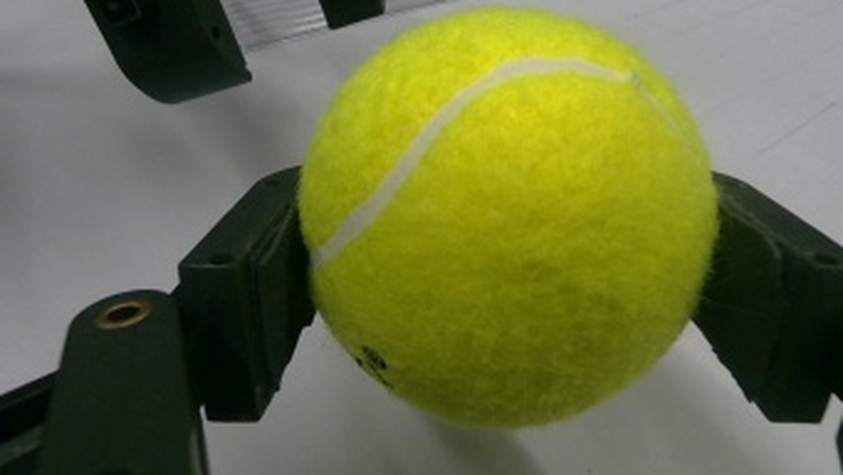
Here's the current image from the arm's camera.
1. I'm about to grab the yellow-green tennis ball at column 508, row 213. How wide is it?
Around 0.048 m.
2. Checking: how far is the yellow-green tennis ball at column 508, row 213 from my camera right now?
Around 0.051 m.
